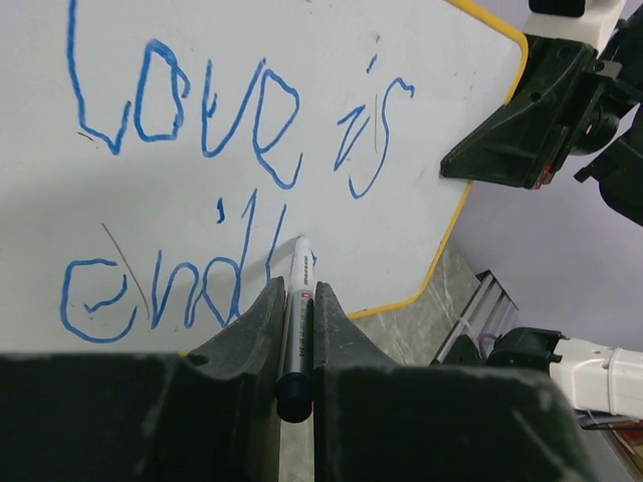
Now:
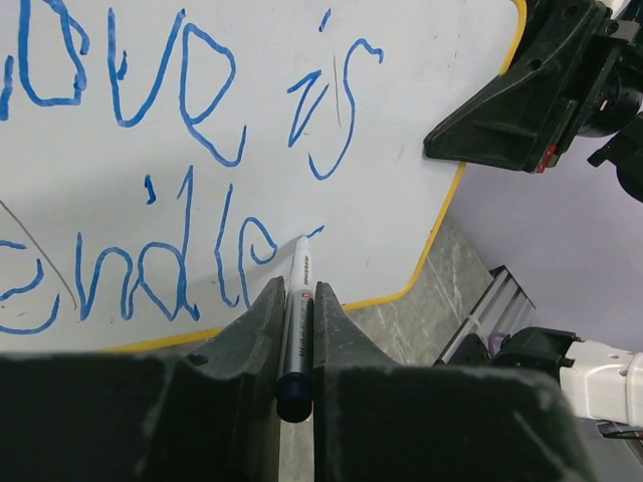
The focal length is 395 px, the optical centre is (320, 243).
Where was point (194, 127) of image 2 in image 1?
[262, 155]
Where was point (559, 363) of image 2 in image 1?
[548, 359]
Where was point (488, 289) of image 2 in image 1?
[476, 293]
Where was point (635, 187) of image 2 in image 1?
[615, 200]
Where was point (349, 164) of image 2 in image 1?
[380, 184]
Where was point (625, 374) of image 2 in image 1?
[607, 367]
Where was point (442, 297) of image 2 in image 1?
[435, 301]
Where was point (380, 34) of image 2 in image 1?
[413, 73]
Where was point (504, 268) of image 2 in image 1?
[489, 273]
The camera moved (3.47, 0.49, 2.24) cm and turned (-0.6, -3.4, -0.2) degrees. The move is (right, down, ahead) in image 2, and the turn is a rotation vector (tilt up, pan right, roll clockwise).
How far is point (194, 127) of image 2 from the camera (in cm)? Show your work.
In image 1: (262, 155)
Lens distortion: small
Without the rotation = (262, 155) rotated by (0.6, 3.4, 0.2) degrees = (286, 151)
Shift in x = 286 - 194 = 92 px
Pixels from centre = 286 - 320 = -34 px
Depth = (focal length * move right - pixels from centre * move ahead) / shift = (395 * 3.47 - (-34) * 2.24) / 92 = (1370.65 - (-76.16)) / 92 = 1446.81 / 92 = 15.7 cm
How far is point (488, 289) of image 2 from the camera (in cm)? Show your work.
In image 1: (476, 293)
Lens distortion: small
Without the rotation = (476, 293) rotated by (0.6, 3.4, 0.2) degrees = (503, 291)
Shift in x = 503 - 488 = 15 px
Pixels from centre = 503 - 320 = 183 px
Depth = (focal length * move right - pixels from centre * move ahead) / shift = (395 * 3.47 - 183 * 2.24) / 15 = (1370.65 - 409.92) / 15 = 960.73 / 15 = 64.0 cm
